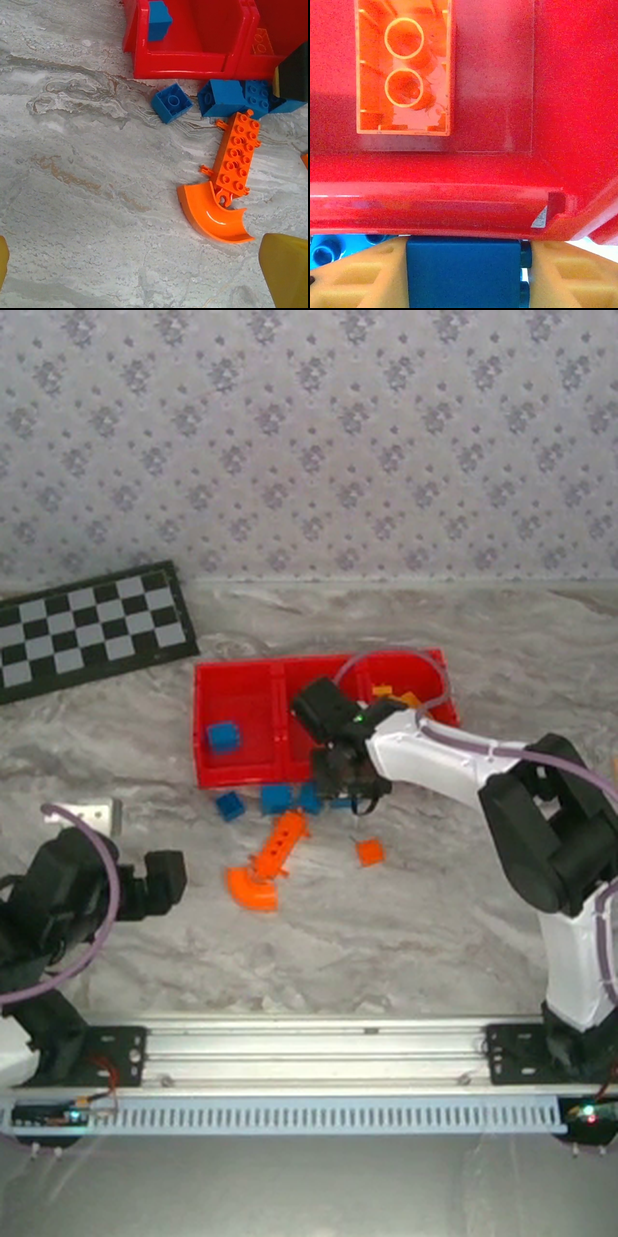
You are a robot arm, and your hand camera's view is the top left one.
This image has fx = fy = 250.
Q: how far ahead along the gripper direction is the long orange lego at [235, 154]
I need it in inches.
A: 6.9 in
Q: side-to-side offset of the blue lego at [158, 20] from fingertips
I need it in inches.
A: 1.2 in right
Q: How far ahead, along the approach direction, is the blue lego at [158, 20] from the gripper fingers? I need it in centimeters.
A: 26.0 cm
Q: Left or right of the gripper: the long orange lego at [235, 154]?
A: right
